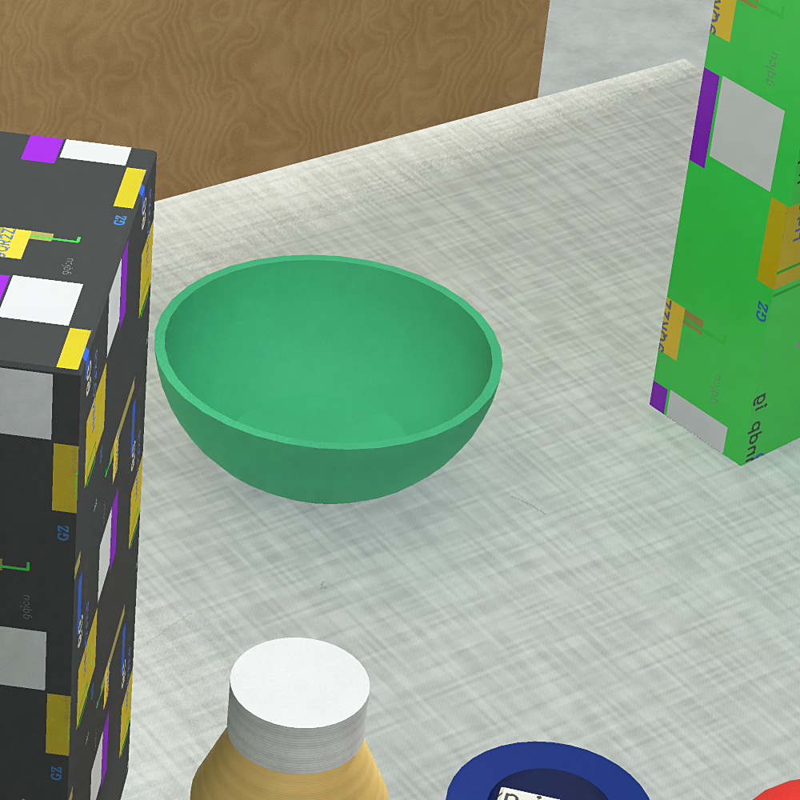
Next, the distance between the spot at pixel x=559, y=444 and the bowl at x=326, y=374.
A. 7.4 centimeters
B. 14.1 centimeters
A.
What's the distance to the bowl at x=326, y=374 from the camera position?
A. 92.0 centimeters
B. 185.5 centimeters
A.
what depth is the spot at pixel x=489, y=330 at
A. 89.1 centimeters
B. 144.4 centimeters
A.
